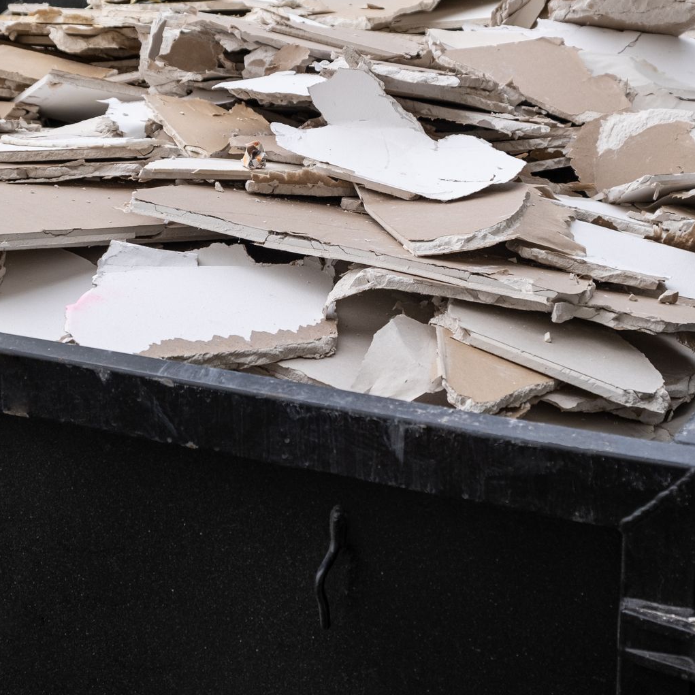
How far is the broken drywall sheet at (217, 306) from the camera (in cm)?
195.8
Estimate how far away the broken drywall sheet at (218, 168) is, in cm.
231.8
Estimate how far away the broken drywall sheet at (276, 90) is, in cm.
272.9
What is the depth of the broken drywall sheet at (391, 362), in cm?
186.2
